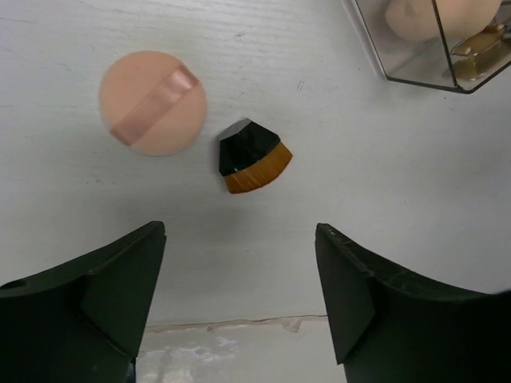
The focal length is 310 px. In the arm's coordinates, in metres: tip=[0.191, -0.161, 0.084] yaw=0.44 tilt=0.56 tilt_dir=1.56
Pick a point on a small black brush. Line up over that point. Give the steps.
Small black brush: pixel (252, 157)
Spot straight below the gripper: (214, 179)
Offset right in the image: about 0.021 m
Offset up in the image: about 0.021 m
Image right, in the arm's axes = (cos(yaw), sin(yaw)) = (cos(0.44), sin(0.44)) = (0.905, 0.426)
Image up, in the arm's axes = (-sin(yaw), cos(yaw)) = (-0.426, 0.905)
Move = offset right * image right + offset up * image up = 0.021 * (0.905, 0.426) + 0.021 * (-0.426, 0.905) = (0.010, 0.028) m
Target = tip + move = (0.191, -0.161) + (0.010, 0.028) = (0.201, -0.133) m
Length of the move = sqrt(0.010^2 + 0.028^2) = 0.030 m
Lined up already (within 0.02 m)? 0.030 >= 0.02, so no
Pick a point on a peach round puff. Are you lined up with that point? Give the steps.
Peach round puff: pixel (153, 103)
Spot straight below the gripper: (214, 179)
Offset right in the image: about -0.034 m
Offset up in the image: about 0.052 m
Image right, in the arm's axes = (cos(yaw), sin(yaw)) = (cos(0.44), sin(0.44)) = (0.905, 0.426)
Image up, in the arm's axes = (-sin(yaw), cos(yaw)) = (-0.426, 0.905)
Move = offset right * image right + offset up * image up = -0.034 * (0.905, 0.426) + 0.052 * (-0.426, 0.905) = (-0.053, 0.033) m
Target = tip + move = (0.191, -0.161) + (-0.053, 0.033) = (0.138, -0.128) m
Length of the move = sqrt((-0.053)^2 + 0.033^2) = 0.062 m
Lined up (within 0.02 m)? 0.062 >= 0.02, so no
